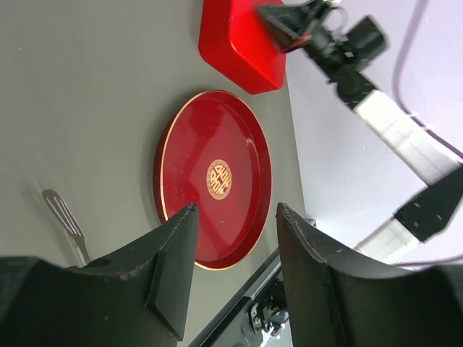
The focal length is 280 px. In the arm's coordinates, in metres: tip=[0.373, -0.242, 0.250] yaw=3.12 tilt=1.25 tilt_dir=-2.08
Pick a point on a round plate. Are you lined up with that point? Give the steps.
Round plate: at (213, 165)
Going straight down, the gripper lands at: (52, 210)
Offset right in the picture ~ 0.245 m
Offset up in the picture ~ 0.075 m
Picture right, in the arm's axes = (cos(yaw), sin(yaw)) = (cos(3.12), sin(3.12)) = (-1.000, 0.022)
Picture up, in the arm's axes = (-sin(yaw), cos(yaw)) = (-0.022, -1.000)
Move = offset right * picture right + offset up * picture up = 0.245 * (-1.000, 0.022) + 0.075 * (-0.022, -1.000) = (-0.247, -0.070) m
Goal = tip + move = (0.373, -0.242) + (-0.247, -0.070) = (0.126, -0.312) m
Distance to move = sqrt((-0.247)**2 + (-0.070)**2) = 0.257 m
Lined up (within 0.02 m)? 0.257 >= 0.02, so no
